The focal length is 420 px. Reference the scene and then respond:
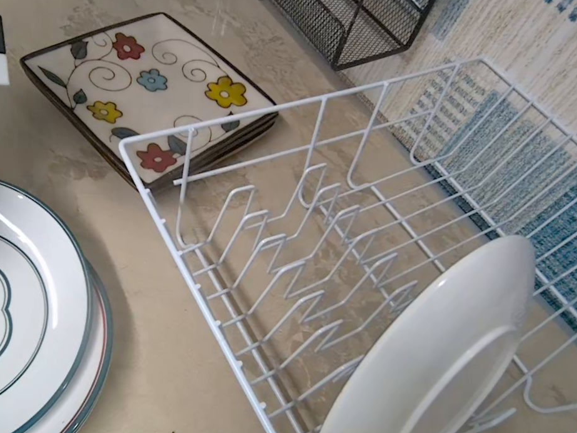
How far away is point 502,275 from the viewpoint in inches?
10.13

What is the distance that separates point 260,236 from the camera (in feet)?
1.460

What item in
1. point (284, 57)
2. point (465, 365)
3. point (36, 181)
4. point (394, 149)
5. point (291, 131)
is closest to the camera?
point (465, 365)

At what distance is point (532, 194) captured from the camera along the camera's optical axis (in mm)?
552

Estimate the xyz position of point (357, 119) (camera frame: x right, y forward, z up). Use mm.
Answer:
(88, 632, 123)

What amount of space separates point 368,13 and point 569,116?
0.868ft

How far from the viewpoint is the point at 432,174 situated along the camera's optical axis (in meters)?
0.609

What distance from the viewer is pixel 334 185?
528 millimetres

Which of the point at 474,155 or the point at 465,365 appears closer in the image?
the point at 465,365

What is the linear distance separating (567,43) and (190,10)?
479 millimetres

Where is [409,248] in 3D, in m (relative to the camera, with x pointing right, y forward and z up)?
(0.130, 0.511, -0.036)

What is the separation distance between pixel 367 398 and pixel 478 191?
1.401 feet

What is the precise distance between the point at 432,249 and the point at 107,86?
406 millimetres

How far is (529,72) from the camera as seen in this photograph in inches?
20.90

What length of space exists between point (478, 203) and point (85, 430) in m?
0.523

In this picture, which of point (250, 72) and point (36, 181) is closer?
point (36, 181)

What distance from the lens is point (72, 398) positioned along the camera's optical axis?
10.83 inches

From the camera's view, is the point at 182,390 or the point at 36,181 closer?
the point at 182,390

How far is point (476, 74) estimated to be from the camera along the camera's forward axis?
1.871 feet

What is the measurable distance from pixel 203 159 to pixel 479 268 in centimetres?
27.7

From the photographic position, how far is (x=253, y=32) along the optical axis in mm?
683

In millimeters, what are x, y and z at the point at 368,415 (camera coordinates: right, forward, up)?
(42, 233, -101)

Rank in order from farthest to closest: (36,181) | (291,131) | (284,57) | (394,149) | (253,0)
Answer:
(253,0)
(284,57)
(394,149)
(291,131)
(36,181)
